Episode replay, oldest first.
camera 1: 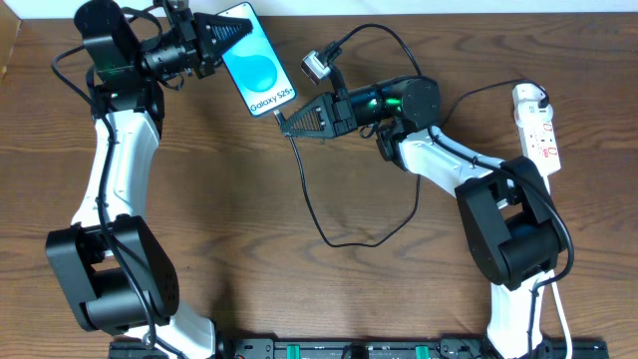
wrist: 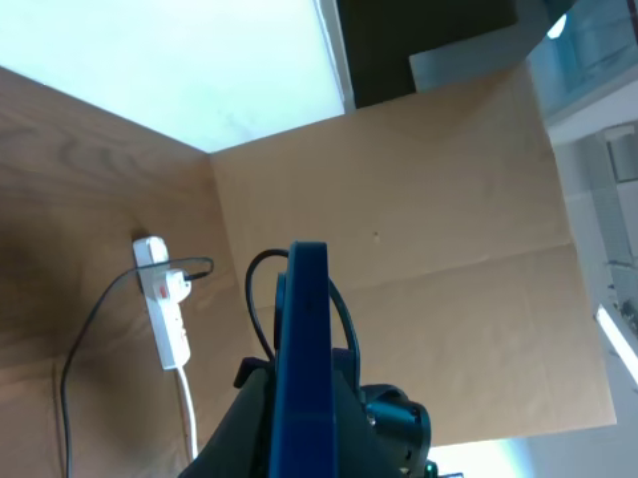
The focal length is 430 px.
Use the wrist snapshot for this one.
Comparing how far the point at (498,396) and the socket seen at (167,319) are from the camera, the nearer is the socket seen at (167,319).
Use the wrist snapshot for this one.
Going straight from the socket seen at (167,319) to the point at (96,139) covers 0.29 metres.
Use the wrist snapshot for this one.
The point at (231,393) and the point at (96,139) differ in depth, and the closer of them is the point at (96,139).
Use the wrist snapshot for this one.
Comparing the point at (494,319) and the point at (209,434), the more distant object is the point at (494,319).
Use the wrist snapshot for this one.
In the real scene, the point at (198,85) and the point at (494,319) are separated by 0.79 metres, point to point.
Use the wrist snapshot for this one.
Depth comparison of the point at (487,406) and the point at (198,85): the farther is the point at (487,406).
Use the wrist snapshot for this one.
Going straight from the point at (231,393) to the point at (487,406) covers 0.58 metres.
